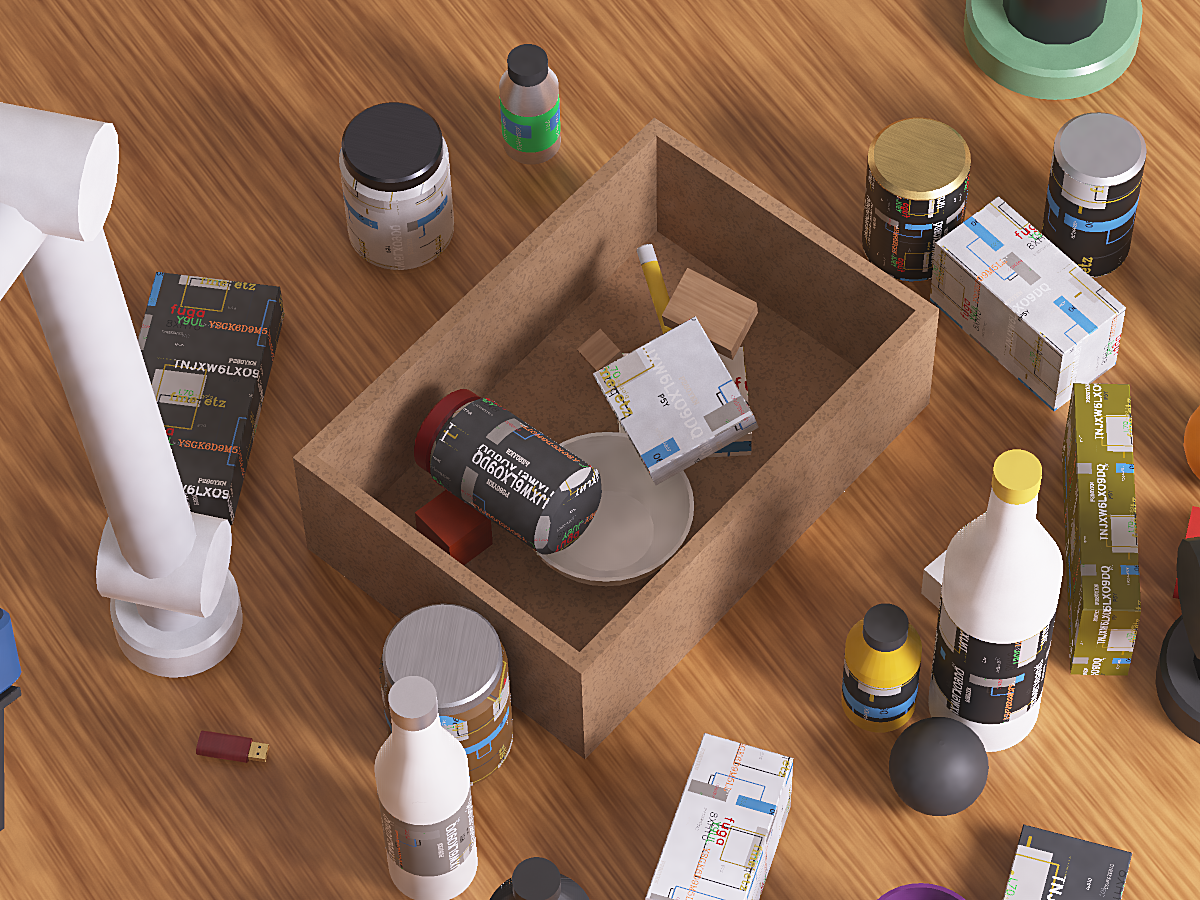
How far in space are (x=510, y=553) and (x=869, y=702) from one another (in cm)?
28.6

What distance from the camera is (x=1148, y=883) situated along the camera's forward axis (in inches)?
97.37

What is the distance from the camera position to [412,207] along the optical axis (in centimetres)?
268.4

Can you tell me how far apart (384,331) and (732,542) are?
0.36m

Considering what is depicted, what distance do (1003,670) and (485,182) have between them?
2.008 ft

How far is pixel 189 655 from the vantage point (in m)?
2.54

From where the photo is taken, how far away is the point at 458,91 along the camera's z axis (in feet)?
9.32

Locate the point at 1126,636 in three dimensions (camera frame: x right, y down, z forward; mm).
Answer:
(357, 126, 2512)

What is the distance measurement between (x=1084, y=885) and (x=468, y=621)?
44.2 cm

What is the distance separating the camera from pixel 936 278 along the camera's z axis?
2.70 meters

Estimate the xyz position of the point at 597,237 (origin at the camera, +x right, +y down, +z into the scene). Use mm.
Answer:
(-2, -154, 2686)

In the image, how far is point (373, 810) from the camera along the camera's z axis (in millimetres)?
2512

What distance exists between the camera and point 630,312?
8.940ft

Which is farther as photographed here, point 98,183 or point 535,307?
point 535,307

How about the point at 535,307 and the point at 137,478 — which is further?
the point at 535,307

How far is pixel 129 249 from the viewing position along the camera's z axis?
276.7 centimetres

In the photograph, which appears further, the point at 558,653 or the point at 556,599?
the point at 556,599
